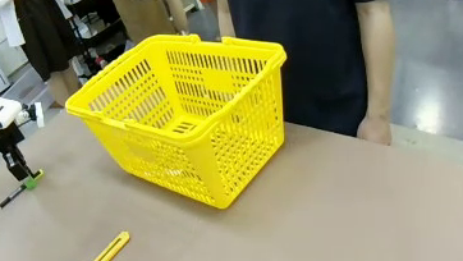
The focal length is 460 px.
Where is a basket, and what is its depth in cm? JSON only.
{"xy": [183, 110], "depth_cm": 99.6}
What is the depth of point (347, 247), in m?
0.632
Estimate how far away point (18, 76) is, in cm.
396.9
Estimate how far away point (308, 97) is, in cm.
94.1
